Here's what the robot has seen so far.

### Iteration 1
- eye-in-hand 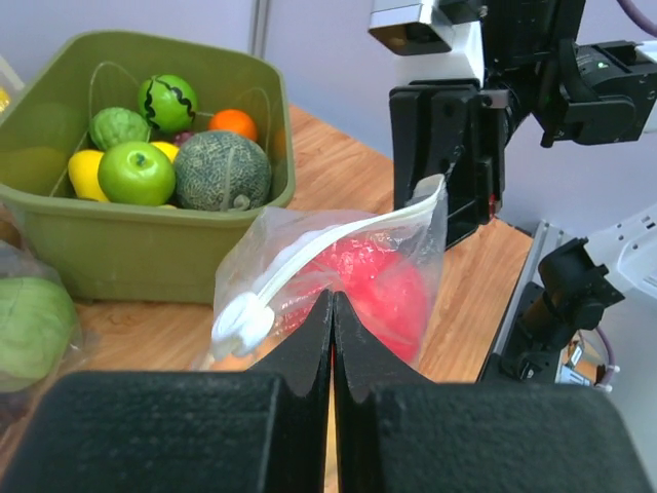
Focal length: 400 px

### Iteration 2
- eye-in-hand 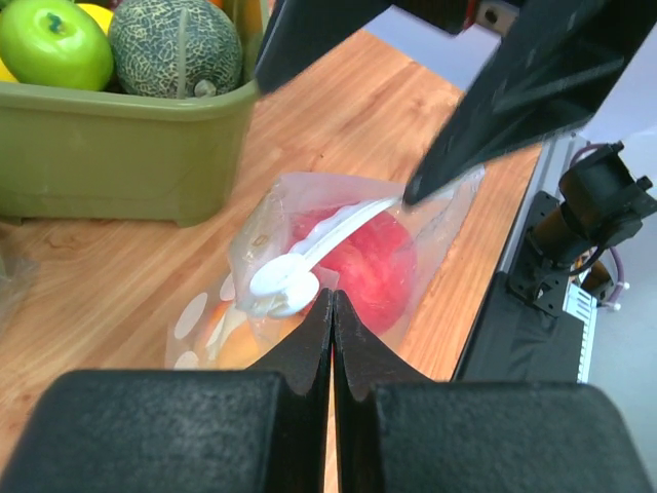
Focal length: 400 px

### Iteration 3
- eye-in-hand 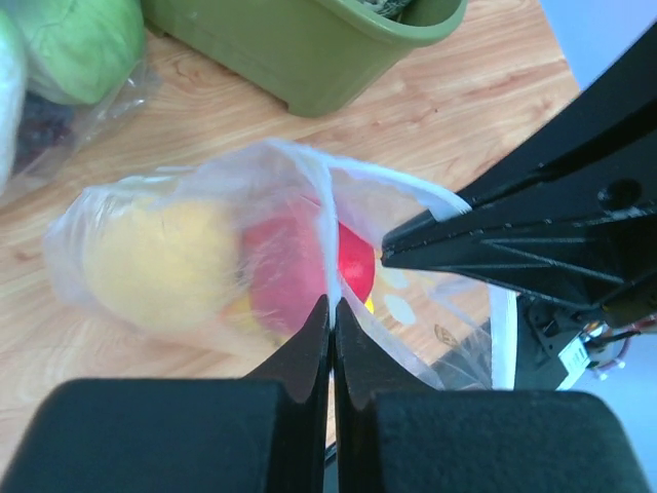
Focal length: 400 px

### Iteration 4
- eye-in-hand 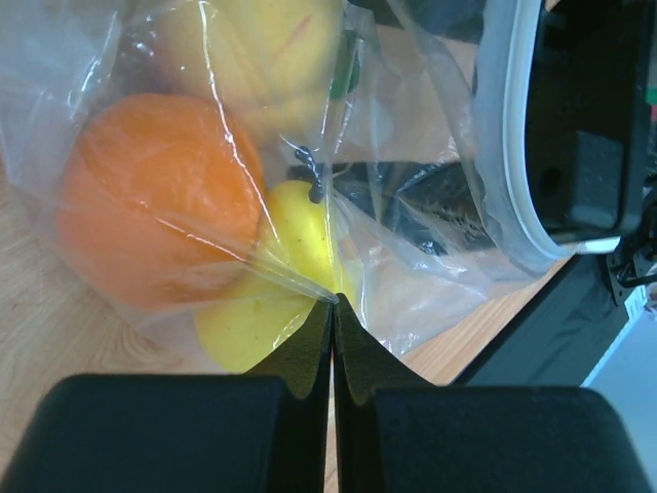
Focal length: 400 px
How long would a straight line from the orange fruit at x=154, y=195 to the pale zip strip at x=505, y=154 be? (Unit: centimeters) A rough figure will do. 13 cm
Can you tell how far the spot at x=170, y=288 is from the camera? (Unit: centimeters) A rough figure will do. 18 cm
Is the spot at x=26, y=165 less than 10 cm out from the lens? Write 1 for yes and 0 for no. 0
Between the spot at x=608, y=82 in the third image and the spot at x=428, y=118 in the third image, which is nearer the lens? the spot at x=608, y=82 in the third image
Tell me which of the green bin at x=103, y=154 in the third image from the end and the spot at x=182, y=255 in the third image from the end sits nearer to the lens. the green bin at x=103, y=154 in the third image from the end
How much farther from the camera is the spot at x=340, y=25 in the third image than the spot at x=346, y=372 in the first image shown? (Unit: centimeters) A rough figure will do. 18 cm
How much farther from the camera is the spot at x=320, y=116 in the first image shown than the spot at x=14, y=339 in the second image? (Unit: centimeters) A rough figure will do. 62 cm
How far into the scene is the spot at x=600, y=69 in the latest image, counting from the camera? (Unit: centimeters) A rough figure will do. 11 cm
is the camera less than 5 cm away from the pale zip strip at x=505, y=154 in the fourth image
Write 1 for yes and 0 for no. 0
